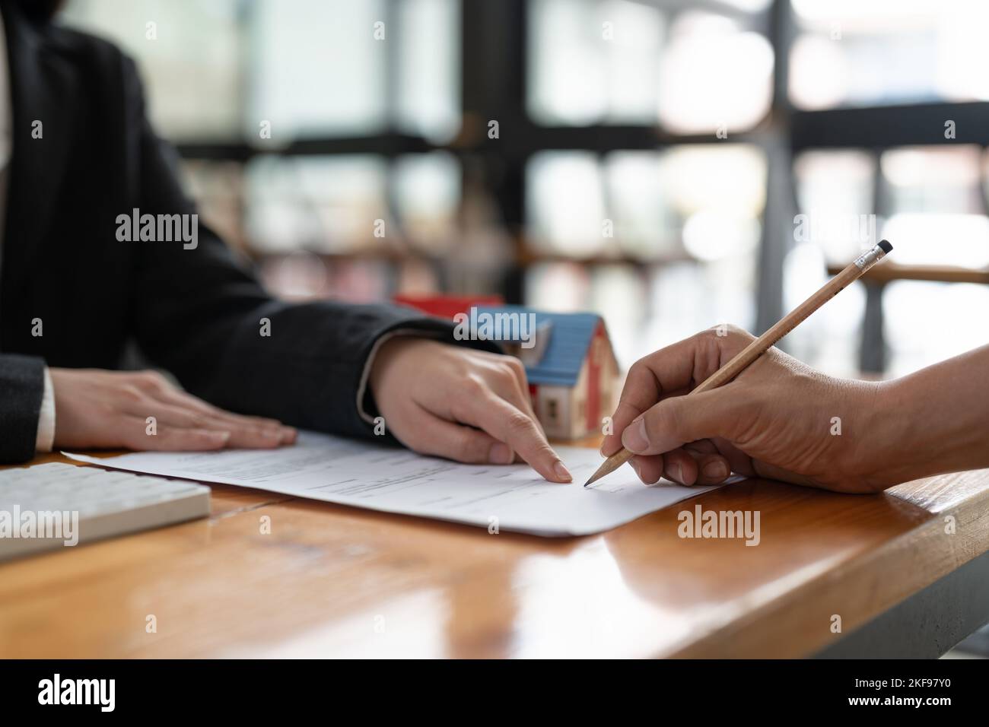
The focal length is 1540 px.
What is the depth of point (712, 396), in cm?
65.9
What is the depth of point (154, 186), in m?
1.047
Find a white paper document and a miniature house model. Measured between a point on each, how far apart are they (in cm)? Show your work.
White paper document: pixel (421, 482), depth ≈ 68.3 cm
Miniature house model: pixel (567, 371), depth ≈ 82.2 cm
Gap across the image ≈ 8.7 cm
Depth gap = 82.2 - 68.3 = 13.9 cm
Straight-line distance = sqrt(gap across the image^2 + depth gap^2) = sqrt(8.7^2 + 13.9^2) = 16.4 cm
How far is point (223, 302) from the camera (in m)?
0.933
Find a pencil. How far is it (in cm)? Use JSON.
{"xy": [767, 338], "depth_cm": 66.2}
